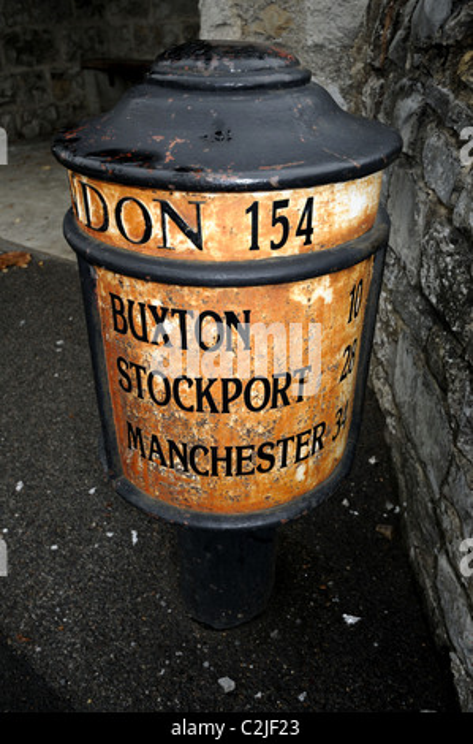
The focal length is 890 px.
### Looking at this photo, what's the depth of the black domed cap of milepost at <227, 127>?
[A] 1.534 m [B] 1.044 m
B

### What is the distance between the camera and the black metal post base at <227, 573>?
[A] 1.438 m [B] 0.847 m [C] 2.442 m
A

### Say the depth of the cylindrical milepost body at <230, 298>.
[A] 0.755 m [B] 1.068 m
B

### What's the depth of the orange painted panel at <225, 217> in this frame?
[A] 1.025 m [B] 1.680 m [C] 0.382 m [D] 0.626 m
A

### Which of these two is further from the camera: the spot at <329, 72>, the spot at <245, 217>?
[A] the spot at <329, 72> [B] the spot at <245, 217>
A

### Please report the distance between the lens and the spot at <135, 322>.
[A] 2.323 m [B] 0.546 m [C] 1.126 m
C

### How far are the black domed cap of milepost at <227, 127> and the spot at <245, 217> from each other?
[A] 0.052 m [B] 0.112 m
B

